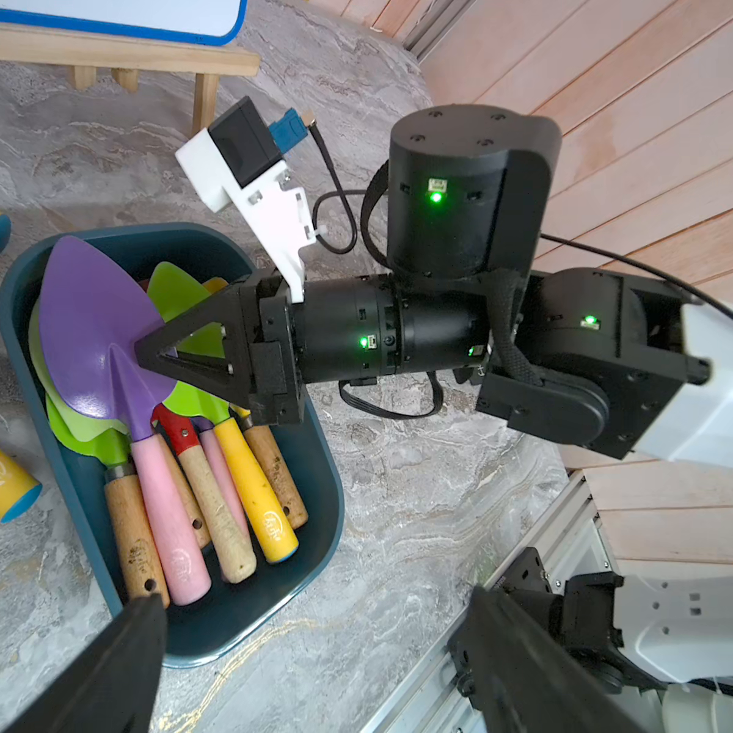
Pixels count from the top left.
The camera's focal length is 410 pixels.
Prompt: Along the gripper's pointing direction, would the box seen at x=311, y=540 lie beyond a 3 inches advance?
Response: yes

